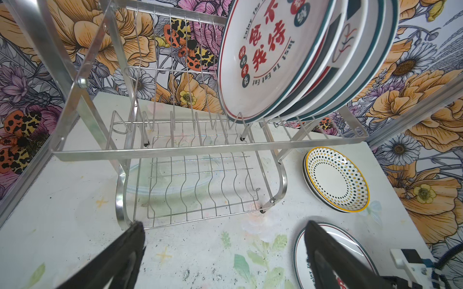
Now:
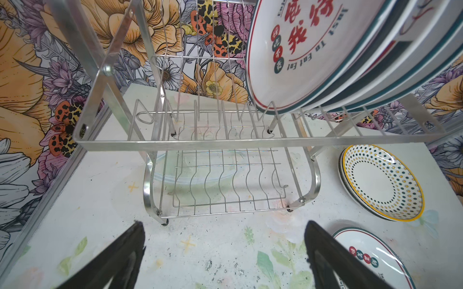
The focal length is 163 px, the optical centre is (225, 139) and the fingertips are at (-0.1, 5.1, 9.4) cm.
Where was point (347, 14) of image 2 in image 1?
[294, 44]
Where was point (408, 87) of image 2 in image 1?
[340, 102]
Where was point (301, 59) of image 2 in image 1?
[263, 76]
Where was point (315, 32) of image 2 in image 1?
[272, 55]
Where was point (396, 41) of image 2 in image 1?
[330, 67]
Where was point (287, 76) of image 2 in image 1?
[252, 91]
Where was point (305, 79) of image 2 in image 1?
[266, 93]
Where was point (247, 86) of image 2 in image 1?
[219, 97]
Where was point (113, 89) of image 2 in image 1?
[87, 100]
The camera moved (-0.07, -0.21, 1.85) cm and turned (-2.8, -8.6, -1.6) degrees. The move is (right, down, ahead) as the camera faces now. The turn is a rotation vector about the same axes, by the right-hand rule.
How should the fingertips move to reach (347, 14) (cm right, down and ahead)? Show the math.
Match in image 1: (294, 44)
Lens distortion: small
With the camera's turn undone = (294, 44) rotated by (2.8, 8.6, 1.6) degrees = (331, 27)
Disparity in x = 331 - 347 = -16 px
Pixels from centre = 331 - 225 = 106 px
Depth = (focal length * move right - pixels from centre * move ahead) / disparity = (163 * (-0.07) - 106 * 1.85) / (-16) = (-11.41 - 196.1) / (-16) = -207.51 / (-16) = 13.0 cm
Right of the camera: about 9.8 cm
Down from the camera: about -9.4 cm
Offset = (right, down, depth) - fingertips = (9.8, -9.4, 13.0) - (-0.1, 5.1, 9.4) = (9.9, -14.5, 3.6) cm
Between the fingers? no
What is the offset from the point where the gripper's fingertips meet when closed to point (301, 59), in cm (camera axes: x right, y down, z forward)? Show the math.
Match in image 1: (263, 76)
Lens distortion: small
With the camera's turn undone = (263, 76) rotated by (2.8, 8.6, 1.6) degrees = (293, 65)
Disparity in x = 293 - 301 = -8 px, too small to triangulate
Depth by eye: about 16.5 cm
Right of the camera: about 7.7 cm
Down from the camera: about -7.6 cm
Offset = (right, down, depth) - fingertips = (7.7, -7.6, 16.5) - (-0.1, 5.1, 9.4) = (7.8, -12.7, 7.1) cm
Between the fingers? no
